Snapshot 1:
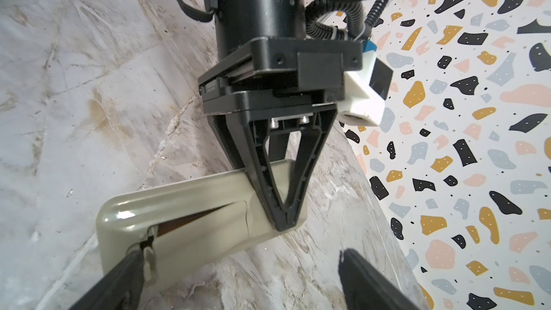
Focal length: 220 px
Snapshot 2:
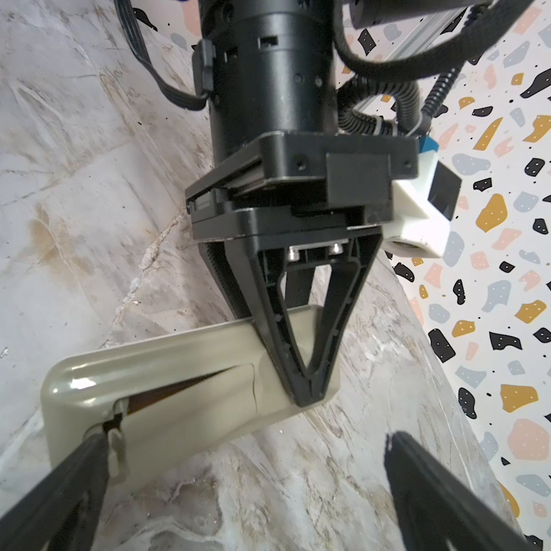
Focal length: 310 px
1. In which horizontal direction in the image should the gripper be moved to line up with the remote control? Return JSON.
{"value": "left"}
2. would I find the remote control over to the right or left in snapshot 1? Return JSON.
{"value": "left"}
